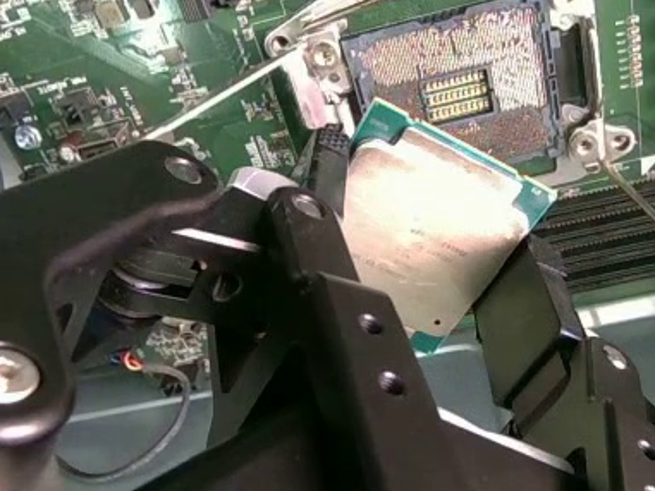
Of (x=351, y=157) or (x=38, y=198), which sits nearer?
(x=38, y=198)

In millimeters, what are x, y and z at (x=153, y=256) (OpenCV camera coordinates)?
(-27, 2, 111)

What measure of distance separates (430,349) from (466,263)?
26mm

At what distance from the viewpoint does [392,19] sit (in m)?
0.19

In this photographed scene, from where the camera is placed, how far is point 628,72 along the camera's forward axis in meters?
0.20

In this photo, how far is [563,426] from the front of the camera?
10.8 centimetres

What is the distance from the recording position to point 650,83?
0.20 meters

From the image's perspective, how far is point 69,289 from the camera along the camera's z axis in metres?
0.09

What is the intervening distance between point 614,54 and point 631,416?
12.9 cm

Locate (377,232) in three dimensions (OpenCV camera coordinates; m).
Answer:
(0.011, -0.003, 0.149)

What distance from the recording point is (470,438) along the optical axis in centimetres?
8.9

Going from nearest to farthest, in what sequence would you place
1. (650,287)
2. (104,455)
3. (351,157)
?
(351,157) < (650,287) < (104,455)

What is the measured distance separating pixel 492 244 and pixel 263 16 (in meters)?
0.10

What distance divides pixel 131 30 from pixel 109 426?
0.15 m

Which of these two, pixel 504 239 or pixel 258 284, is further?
pixel 504 239

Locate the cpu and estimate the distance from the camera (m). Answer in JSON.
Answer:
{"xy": [451, 196], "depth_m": 0.145}

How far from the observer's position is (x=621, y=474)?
0.09m

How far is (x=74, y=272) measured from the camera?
0.09 m
